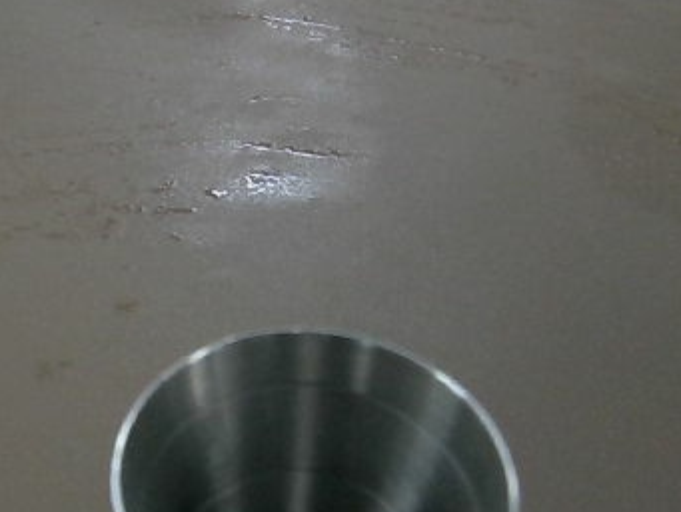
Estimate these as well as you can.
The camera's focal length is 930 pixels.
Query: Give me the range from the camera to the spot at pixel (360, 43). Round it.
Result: around 38 centimetres
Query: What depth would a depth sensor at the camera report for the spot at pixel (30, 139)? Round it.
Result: around 35 centimetres
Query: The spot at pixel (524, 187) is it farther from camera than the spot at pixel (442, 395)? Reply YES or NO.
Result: YES
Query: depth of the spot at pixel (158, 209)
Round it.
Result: around 32 centimetres
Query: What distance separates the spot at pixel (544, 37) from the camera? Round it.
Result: around 38 centimetres
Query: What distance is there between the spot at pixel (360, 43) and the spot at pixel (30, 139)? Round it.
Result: around 14 centimetres
